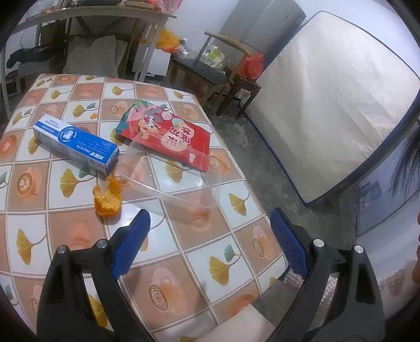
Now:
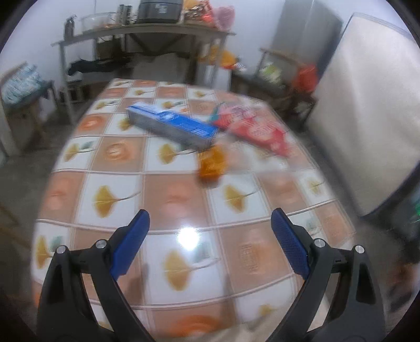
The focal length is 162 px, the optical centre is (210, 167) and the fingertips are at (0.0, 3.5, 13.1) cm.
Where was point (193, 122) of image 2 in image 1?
[92, 140]
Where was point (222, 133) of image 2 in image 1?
[128, 147]
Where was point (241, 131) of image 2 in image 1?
[151, 142]
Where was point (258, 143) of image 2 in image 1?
[171, 155]
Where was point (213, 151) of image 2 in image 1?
[110, 178]
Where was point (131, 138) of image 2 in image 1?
[37, 165]
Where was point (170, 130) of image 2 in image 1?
[70, 152]
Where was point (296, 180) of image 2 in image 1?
[216, 198]
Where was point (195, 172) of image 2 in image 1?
[95, 205]
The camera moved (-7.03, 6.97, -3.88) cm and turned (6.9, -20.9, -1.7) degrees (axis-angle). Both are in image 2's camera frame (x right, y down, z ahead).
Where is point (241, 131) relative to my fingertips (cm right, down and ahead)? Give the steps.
Match in image 1: (151, 142)
Lens distortion: small
With the camera's turn undone = (151, 142) rotated by (-6.9, 20.9, 1.7) degrees = (213, 162)
Parallax in y = 162 - 131 = 31 px
Pixels from centre = 162 - 167 = -5 px
Depth = (focal length · move down - pixels from centre · move ahead) / parallax = (162 · 6.97 - (-5) · (-3.88)) / 31 = (1129.14 - 19.4) / 31 = 1109.74 / 31 = 35.8 cm
Right of the camera ≈ 7.1 cm
Down from the camera ≈ -8.3 cm
Offset = (right, down, depth) - fingertips = (7.1, -8.3, 35.8) - (0.0, 3.5, 13.1) = (7.1, -11.8, 22.7) cm
Between the fingers? no
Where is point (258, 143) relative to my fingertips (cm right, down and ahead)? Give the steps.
Match in image 1: (171, 155)
Lens distortion: small
With the camera's turn undone = (171, 155) rotated by (-6.9, 20.9, 1.7) degrees = (231, 175)
Parallax in y = 175 - 143 = 32 px
Pixels from centre = 175 - 167 = 8 px
Depth = (focal length · move down - pixels from centre · move ahead) / parallax = (162 · 6.97 - 8 · (-3.88)) / 32 = (1129.14 - (-31.04)) / 32 = 1160.18 / 32 = 36.3 cm
Right of the camera ≈ 11.1 cm
Down from the camera ≈ -5.7 cm
Offset = (right, down, depth) - fingertips = (11.1, -5.7, 36.3) - (0.0, 3.5, 13.1) = (11.1, -9.2, 23.2) cm
Between the fingers? no
